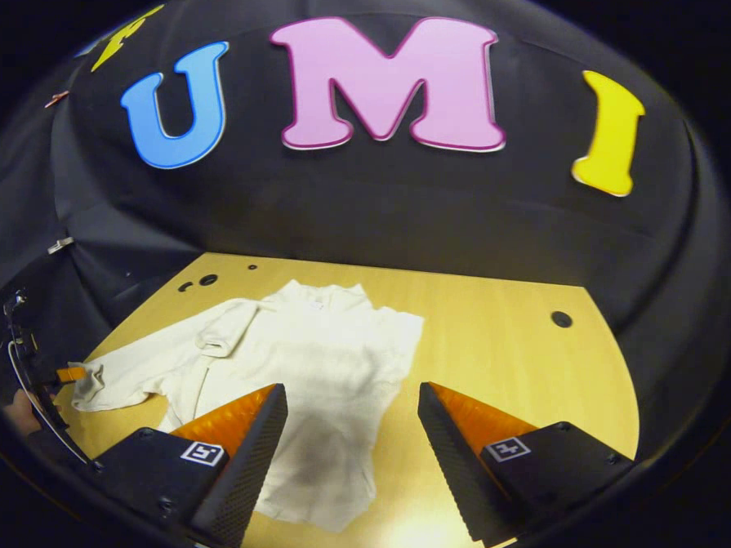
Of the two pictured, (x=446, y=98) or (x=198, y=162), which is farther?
(x=198, y=162)

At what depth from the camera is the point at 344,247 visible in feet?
2.007

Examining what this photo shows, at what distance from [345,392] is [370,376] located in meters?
0.045

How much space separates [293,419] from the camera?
0.973 ft

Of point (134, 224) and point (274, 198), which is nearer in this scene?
point (274, 198)

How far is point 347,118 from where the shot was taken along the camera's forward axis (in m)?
0.371

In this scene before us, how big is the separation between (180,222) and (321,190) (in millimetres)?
466

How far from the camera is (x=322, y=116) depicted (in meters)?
0.370

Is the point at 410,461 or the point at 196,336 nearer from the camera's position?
the point at 410,461

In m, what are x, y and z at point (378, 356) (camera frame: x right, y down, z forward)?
(0.022, 0.145, 0.389)

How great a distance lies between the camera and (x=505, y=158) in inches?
14.99

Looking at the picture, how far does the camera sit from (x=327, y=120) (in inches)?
14.78

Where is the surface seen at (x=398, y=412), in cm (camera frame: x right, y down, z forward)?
(4.9, 21.7, 31.7)

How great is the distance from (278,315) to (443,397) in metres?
0.428

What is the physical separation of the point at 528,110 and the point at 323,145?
382mm

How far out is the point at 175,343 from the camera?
412 millimetres

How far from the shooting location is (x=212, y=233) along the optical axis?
0.644 meters

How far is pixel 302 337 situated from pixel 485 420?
389 mm

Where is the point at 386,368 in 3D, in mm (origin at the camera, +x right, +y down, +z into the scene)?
(33, 155, 358)

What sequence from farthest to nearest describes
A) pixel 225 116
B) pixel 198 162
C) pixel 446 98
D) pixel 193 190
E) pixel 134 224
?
pixel 134 224
pixel 193 190
pixel 198 162
pixel 225 116
pixel 446 98

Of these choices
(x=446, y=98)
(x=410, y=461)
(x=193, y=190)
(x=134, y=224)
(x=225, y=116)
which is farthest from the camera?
(x=134, y=224)

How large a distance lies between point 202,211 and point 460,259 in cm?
65.6

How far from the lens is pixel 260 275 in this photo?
2.106ft
